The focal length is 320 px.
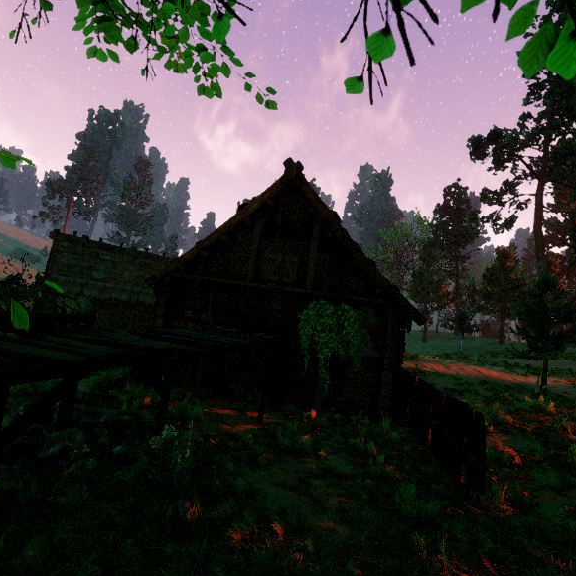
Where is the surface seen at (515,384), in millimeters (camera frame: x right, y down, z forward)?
(12738, 5395, 17760)

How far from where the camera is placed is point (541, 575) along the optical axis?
9.82ft

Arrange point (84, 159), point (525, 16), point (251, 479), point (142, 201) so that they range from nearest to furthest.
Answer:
point (525, 16) → point (251, 479) → point (84, 159) → point (142, 201)

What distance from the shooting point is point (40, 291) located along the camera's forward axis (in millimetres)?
1410

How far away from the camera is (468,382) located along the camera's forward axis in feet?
53.3

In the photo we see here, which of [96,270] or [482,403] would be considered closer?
[482,403]

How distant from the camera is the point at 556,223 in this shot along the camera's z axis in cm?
5572

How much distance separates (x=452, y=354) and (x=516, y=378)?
1330 centimetres

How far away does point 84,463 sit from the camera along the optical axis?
3.83 meters

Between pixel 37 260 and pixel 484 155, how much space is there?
297 feet

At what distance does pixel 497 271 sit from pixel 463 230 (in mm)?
11757

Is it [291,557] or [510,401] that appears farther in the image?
[510,401]

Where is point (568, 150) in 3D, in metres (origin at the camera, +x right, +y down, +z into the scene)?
(26.15, -12.84, 29.39)

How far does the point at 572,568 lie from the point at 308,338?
24.4 ft

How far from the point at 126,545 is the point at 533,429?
382 inches

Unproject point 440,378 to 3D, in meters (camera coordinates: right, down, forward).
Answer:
(8.03, 4.77, 16.74)

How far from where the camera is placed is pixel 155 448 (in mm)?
4121

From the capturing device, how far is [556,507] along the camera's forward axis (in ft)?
15.5

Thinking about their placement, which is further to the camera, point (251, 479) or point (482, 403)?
point (482, 403)

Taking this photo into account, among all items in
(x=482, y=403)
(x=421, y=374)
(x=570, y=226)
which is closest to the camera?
(x=482, y=403)

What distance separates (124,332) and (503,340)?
42.1 meters

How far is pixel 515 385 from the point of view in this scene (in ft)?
58.0

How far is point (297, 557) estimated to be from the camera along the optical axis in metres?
2.78
